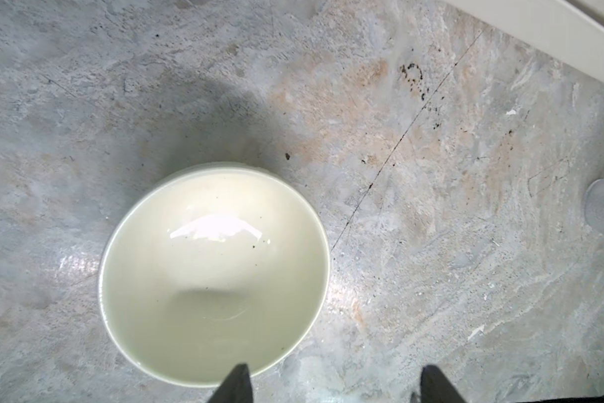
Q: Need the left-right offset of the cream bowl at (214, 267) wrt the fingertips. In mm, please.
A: left: 80 mm
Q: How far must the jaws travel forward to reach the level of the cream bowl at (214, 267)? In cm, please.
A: 12.3 cm
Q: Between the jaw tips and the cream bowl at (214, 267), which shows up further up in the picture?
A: the cream bowl at (214, 267)
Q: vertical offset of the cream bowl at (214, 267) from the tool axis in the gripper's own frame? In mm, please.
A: down: 61 mm
